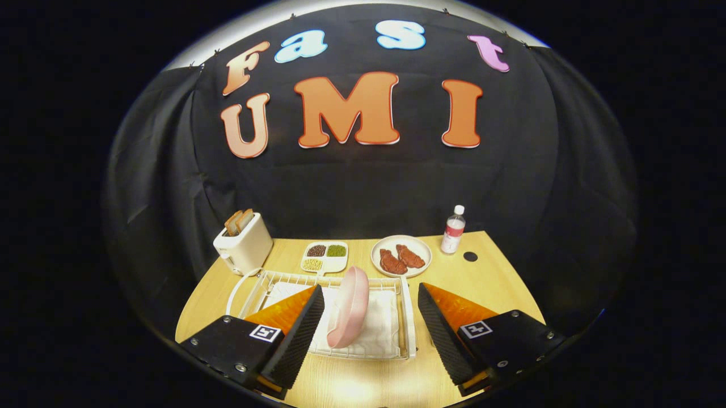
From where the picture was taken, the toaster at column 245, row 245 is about 463 mm away.
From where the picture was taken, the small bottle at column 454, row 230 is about 514 mm away.
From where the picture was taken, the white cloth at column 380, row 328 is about 332 mm away.
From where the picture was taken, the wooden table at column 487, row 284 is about 422 mm away.
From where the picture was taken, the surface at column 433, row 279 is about 473 mm away.
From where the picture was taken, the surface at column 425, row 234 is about 752 mm away.
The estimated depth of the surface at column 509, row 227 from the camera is 695 mm.
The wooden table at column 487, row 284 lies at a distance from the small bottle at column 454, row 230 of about 222 mm.
